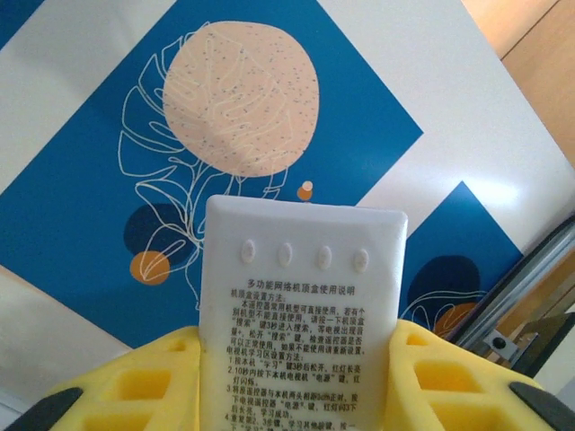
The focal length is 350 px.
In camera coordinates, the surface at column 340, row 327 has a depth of 0.08 m.
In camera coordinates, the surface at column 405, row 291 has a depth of 0.68 m.
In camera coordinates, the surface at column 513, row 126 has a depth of 0.64 m.
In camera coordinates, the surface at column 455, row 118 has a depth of 0.61 m.
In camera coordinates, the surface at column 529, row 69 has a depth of 0.79 m.
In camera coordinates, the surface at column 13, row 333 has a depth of 0.55 m.
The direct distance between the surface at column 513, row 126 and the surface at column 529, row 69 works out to 0.26 m.
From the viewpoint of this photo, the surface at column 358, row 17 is 0.54 m away.
